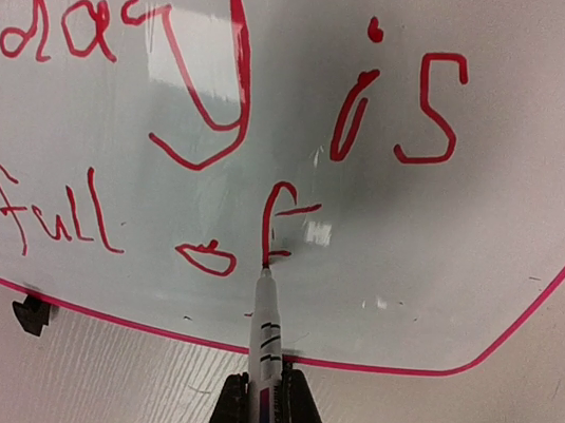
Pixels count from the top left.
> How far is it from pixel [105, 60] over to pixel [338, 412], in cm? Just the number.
24.7
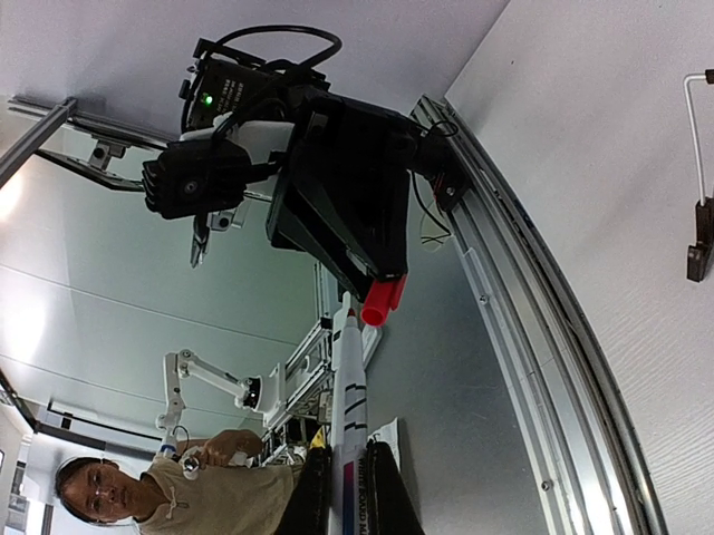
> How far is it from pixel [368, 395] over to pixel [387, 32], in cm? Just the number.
67.2
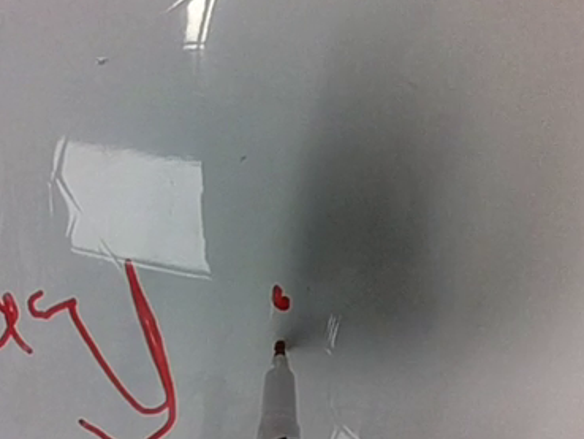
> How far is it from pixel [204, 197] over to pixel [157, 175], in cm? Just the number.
1.4
